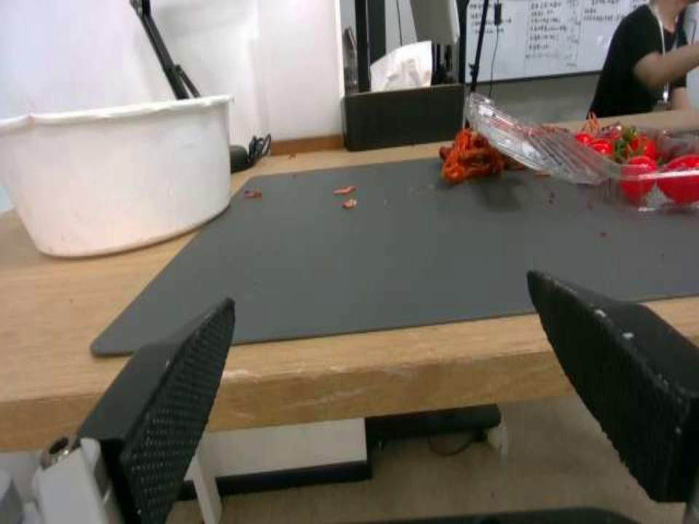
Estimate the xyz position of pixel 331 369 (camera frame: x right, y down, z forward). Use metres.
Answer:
(-0.008, 0.035, 0.162)

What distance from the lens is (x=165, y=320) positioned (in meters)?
0.212

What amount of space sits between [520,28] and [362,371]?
2777mm

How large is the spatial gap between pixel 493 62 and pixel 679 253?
2558 mm

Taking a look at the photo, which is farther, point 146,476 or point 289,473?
point 289,473

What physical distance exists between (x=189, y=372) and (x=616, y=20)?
319.7 centimetres

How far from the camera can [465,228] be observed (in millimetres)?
298

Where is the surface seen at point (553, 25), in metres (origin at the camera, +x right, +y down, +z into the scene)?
(1.380, -1.223, 2.363)

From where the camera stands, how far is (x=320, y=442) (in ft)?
3.530

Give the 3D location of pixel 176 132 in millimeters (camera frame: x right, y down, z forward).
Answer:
(-151, -89, 309)

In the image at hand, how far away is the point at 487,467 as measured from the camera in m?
1.162

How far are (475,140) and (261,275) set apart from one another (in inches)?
12.82

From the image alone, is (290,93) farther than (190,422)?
Yes

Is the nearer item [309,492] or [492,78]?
[309,492]

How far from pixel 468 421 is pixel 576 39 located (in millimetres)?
2292

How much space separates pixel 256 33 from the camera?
720 mm

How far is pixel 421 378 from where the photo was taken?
0.531ft

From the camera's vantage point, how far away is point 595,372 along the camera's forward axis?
87 mm

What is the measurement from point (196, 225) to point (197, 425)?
290 mm

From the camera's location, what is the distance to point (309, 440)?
1074mm

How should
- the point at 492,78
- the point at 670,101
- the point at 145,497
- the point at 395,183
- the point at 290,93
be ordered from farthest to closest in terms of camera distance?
the point at 492,78
the point at 670,101
the point at 290,93
the point at 395,183
the point at 145,497

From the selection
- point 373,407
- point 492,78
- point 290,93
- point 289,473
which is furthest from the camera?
point 492,78

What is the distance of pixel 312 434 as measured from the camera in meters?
1.066
